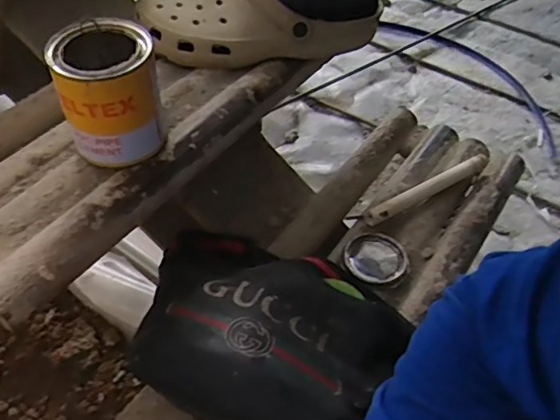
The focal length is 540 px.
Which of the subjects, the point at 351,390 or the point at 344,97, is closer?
the point at 351,390

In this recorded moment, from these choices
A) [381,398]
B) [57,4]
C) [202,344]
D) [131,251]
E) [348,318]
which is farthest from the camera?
[131,251]

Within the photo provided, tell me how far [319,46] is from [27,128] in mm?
314

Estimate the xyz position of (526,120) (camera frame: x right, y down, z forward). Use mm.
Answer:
(506, -183, 1120)

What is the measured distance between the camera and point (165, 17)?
0.582m

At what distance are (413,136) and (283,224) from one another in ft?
0.819

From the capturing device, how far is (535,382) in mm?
317

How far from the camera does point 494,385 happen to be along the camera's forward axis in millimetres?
351

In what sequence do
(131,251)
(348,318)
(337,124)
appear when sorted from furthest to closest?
(337,124) > (131,251) > (348,318)

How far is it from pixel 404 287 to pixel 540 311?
278mm

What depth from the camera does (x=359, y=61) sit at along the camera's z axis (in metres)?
1.293

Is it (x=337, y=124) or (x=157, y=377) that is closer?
(x=157, y=377)

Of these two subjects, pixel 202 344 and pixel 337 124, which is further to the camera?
pixel 337 124

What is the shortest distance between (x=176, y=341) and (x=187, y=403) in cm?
6.1

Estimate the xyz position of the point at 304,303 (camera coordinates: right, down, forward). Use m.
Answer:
(0.024, 0.089, 0.516)

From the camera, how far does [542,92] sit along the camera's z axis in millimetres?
1200

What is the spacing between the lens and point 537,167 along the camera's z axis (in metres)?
1.041

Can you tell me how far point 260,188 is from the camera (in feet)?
2.276

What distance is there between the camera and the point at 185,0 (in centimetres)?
60.6

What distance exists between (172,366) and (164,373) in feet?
0.046

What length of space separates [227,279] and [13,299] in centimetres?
18.7

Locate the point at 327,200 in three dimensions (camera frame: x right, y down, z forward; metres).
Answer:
(0.060, -0.012, 0.687)

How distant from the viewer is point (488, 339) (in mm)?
351
